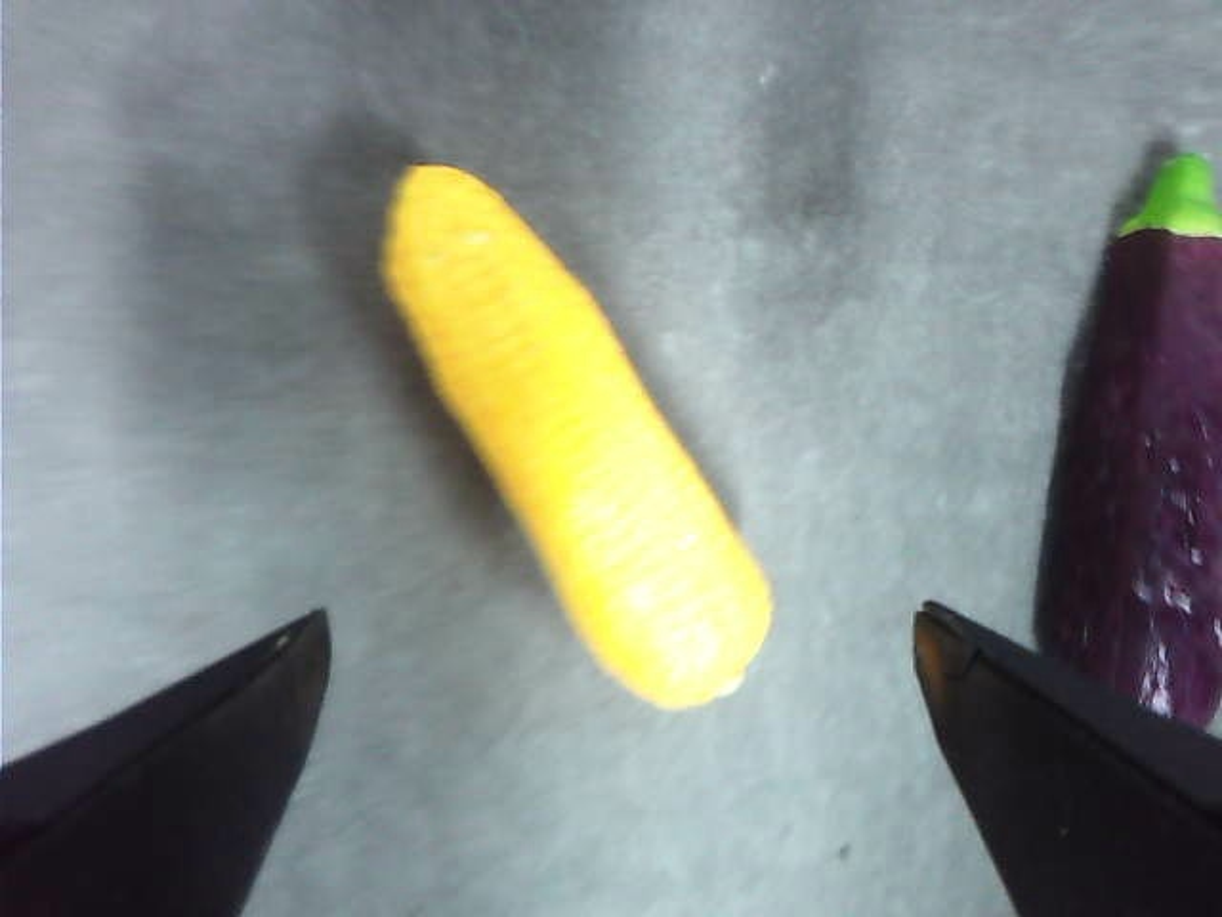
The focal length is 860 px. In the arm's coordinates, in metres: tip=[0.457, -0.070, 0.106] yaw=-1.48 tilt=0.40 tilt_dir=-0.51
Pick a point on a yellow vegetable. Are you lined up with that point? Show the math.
Yellow vegetable: pixel (659, 583)
Going straight down, the gripper lands at: (554, 567)
Error right in the image ~ 0.022 m
Error up in the image ~ -0.002 m
Image right, in the arm's axes = (cos(yaw), sin(yaw)) = (cos(-1.48), sin(-1.48)) = (0.091, -0.996)
Image up, in the arm's axes = (-sin(yaw), cos(yaw)) = (0.996, 0.091)
Move = error right * image right + error up * image up = 0.022 * (0.091, -0.996) + (-0.002) * (0.996, 0.091) = (0.000, -0.022) m
Target = tip + move = (0.457, -0.070) + (0.000, -0.022) = (0.457, -0.092) m
Length of the move = sqrt(0.000**2 + (-0.022)**2) = 0.022 m
Lined up (within 0.02 m)? 0.022 >= 0.02, so no
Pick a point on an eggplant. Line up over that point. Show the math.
Eggplant: pixel (1131, 577)
Going straight down, the gripper lands at: (554, 567)
Error right in the image ~ 0.155 m
Error up in the image ~ -0.008 m
Image right, in the arm's axes = (cos(yaw), sin(yaw)) = (cos(-1.48), sin(-1.48)) = (0.091, -0.996)
Image up, in the arm's axes = (-sin(yaw), cos(yaw)) = (0.996, 0.091)
Move = error right * image right + error up * image up = 0.155 * (0.091, -0.996) + (-0.008) * (0.996, 0.091) = (0.006, -0.155) m
Target = tip + move = (0.457, -0.070) + (0.006, -0.155) = (0.463, -0.225) m
Length of the move = sqrt(0.006**2 + (-0.155)**2) = 0.155 m
Lined up to begin with (within 0.02 m)? 0.155 >= 0.02, so no
